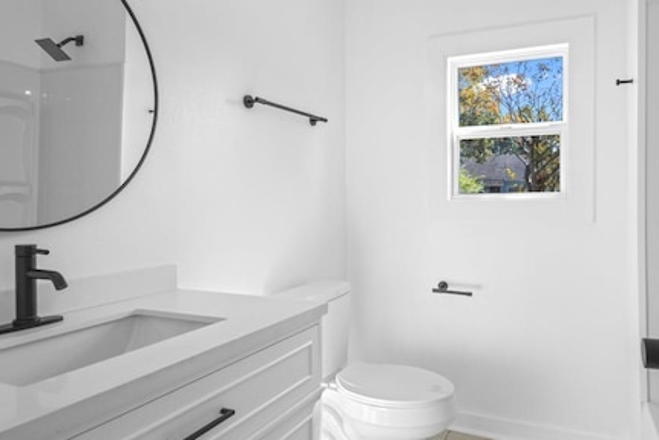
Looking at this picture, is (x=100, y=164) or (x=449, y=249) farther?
(x=449, y=249)

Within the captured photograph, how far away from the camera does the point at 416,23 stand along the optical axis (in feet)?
7.84

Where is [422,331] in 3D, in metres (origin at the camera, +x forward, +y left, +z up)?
(2.44, -0.50, -0.59)

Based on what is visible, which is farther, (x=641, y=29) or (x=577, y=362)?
(x=577, y=362)

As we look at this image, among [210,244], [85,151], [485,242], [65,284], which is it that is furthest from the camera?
[485,242]

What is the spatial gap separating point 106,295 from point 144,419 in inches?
26.0

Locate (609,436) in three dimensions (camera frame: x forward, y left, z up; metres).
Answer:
(2.01, -1.28, -0.99)

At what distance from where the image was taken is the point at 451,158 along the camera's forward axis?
7.77 ft

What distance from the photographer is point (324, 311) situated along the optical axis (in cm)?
127

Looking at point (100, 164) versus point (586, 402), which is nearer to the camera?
point (100, 164)

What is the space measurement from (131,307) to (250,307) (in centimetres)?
34

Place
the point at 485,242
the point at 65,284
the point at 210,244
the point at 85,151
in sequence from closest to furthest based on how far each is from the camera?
the point at 65,284, the point at 85,151, the point at 210,244, the point at 485,242

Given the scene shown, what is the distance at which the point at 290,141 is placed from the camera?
7.13 feet

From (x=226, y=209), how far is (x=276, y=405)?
35.1 inches

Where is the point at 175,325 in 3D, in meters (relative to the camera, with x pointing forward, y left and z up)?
(1.27, 0.38, -0.27)

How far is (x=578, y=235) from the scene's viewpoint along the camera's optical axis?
204 centimetres

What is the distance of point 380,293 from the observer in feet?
8.38

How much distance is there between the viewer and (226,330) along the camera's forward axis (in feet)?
3.41

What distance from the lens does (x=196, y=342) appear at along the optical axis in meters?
0.96

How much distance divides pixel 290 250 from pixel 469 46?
53.0 inches

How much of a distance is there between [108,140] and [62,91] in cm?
17

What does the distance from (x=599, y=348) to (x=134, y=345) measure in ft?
6.25

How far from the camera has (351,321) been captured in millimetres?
2637
